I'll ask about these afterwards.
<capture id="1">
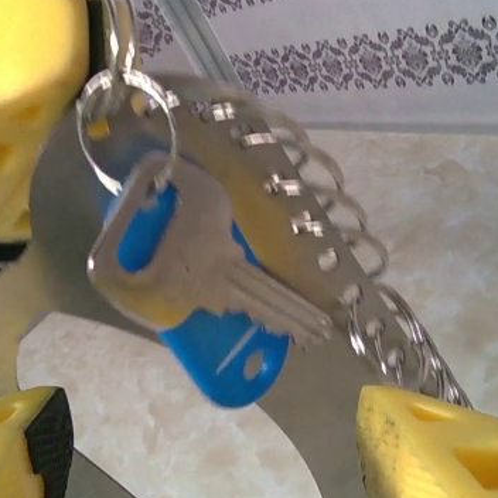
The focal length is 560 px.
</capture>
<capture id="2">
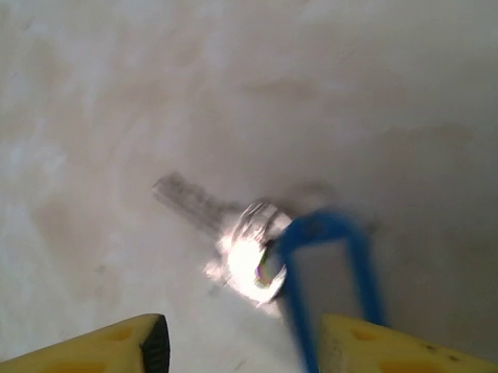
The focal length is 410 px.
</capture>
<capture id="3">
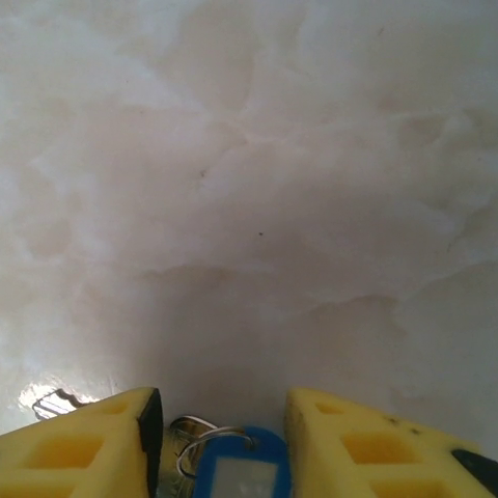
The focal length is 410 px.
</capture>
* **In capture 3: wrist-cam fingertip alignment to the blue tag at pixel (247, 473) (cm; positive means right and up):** (0.6, -1.3)
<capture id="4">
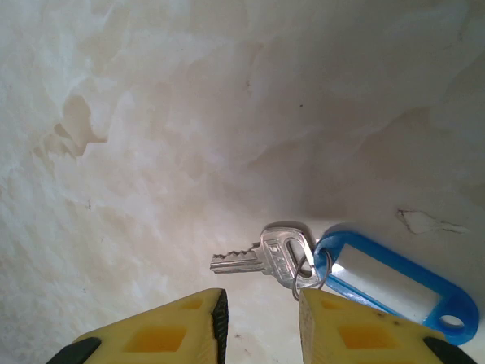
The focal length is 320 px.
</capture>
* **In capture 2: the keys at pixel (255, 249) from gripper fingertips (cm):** 2.5
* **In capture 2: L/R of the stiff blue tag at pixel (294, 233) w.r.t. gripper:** right
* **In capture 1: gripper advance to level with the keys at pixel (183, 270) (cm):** 0.8
